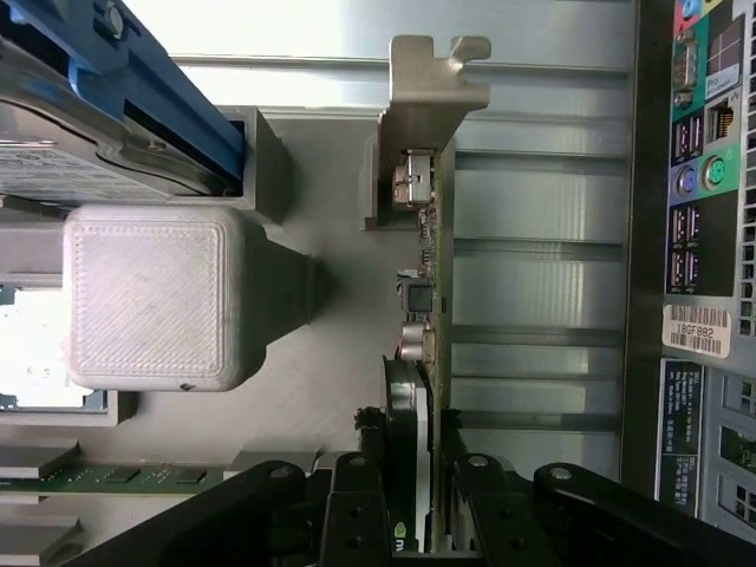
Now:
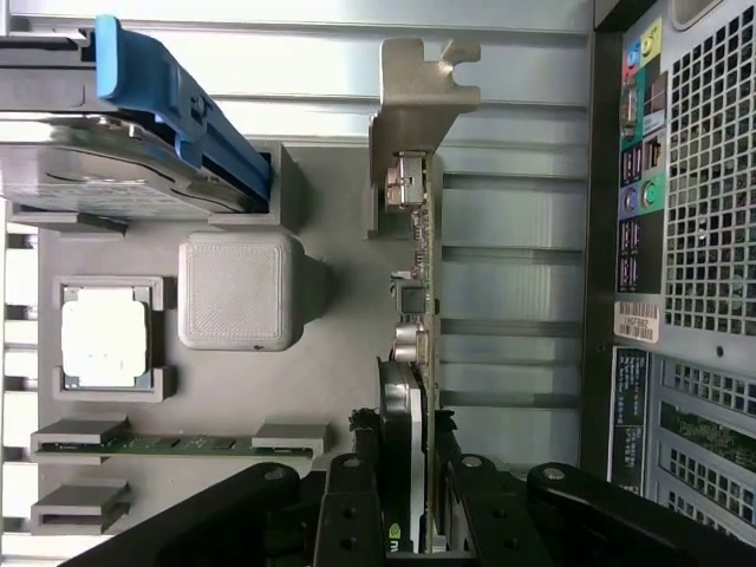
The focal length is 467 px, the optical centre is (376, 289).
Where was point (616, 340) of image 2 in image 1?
[665, 352]
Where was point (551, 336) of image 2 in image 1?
[583, 345]
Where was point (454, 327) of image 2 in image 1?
[466, 335]
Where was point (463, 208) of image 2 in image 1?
[478, 193]
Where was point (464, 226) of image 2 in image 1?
[480, 214]
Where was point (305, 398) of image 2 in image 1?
[290, 420]
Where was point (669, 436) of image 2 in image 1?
[731, 469]
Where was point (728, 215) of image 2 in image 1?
out of view
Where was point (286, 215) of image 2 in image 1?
[264, 199]
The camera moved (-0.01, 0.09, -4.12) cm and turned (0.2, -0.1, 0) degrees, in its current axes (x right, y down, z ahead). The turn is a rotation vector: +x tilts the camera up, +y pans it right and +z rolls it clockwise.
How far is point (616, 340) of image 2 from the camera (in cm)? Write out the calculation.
Same point in image 1: (665, 352)
Lens distortion: small
With the camera's turn undone = (665, 352) rotated by (-0.2, 0.1, 0) degrees = (666, 354)
Parallax in x = 666 − 616 = 50 px
Pixels from centre = 666 − 376 = 290 px
Depth = (focal length × move right − pixels from centre × move ahead) ÷ parallax = (467 × (-0.01) − 290 × (-4.12)) ÷ 50 = (-4.67 − (-1194.8)) ÷ 50 = 1190.13 ÷ 50 = 23.8 cm
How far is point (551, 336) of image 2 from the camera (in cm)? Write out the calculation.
Same point in image 1: (583, 345)
Lens distortion: small
With the camera's turn undone = (583, 345) rotated by (-0.2, 0.1, 0) degrees = (584, 347)
Parallax in x = 584 − 551 = 33 px
Pixels from centre = 584 − 376 = 208 px
Depth = (focal length × move right − pixels from centre × move ahead) ÷ parallax = (467 × (-0.01) − 208 × (-4.12)) ÷ 33 = (-4.67 − (-856.96)) ÷ 33 = 852.29 ÷ 33 = 25.8 cm
